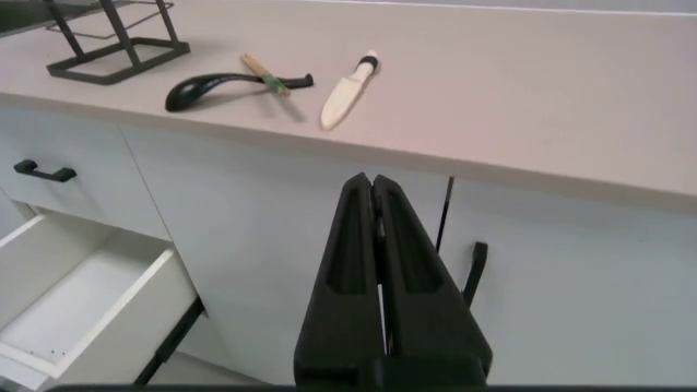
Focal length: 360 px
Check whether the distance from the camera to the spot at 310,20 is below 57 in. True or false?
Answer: True
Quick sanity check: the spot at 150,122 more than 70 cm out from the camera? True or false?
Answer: False
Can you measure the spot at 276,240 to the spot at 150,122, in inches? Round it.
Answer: Estimated: 8 in.
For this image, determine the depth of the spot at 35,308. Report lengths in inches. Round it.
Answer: Depth: 26 in.
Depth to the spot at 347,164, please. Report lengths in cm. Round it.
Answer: Approximately 36 cm.
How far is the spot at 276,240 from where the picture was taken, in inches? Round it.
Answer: 19 in or so.
